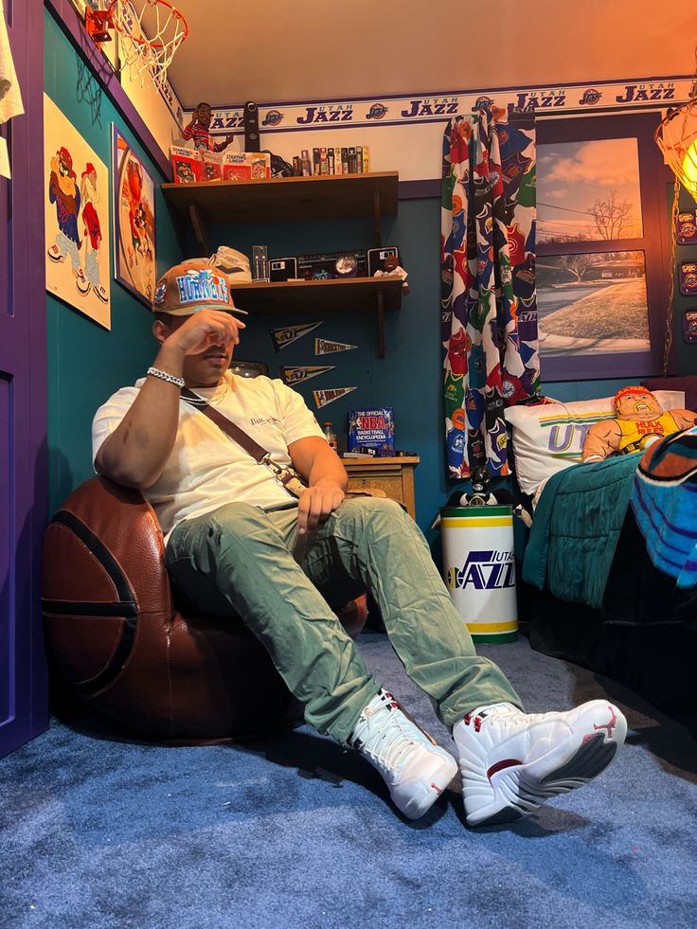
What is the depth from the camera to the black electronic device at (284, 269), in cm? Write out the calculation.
Edges: (269, 269), (296, 269)
Real size across the line of sight ~ 12.9 cm
Size in pixels = 296 - 269 = 27 px
Focal length ~ 710 px
Depth = focal length * real size / size in pixels = 710 * 12.9 / 27 = 339.2 cm
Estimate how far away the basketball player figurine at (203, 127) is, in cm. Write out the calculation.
Edges: (193, 112), (227, 147)
Real size across the line of sight ~ 23.3 cm
Size in pixels = sqrt((227 - 193)**2 + (147 - 112)**2) = 49 px
Depth = focal length * real size / size in pixels = 710 * 23.3 / 49 = 337.6 cm
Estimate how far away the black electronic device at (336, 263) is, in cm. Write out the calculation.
Edges: (296, 268), (367, 264)
Real size across the line of sight ~ 33.4 cm
Size in pixels = sqrt((367 - 296)**2 + (268 - 264)**2) = 71 px
Depth = focal length * real size / size in pixels = 710 * 33.4 / 71 = 334.0 cm
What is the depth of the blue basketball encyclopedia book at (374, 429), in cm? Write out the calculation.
Edges: (371, 409), (372, 456)
Real size across the line of sight ~ 22.4 cm
Size in pixels = sqrt((372 - 371)**2 + (456 - 409)**2) = 47 px
Depth = focal length * real size / size in pixels = 710 * 22.4 / 47 = 338.4 cm
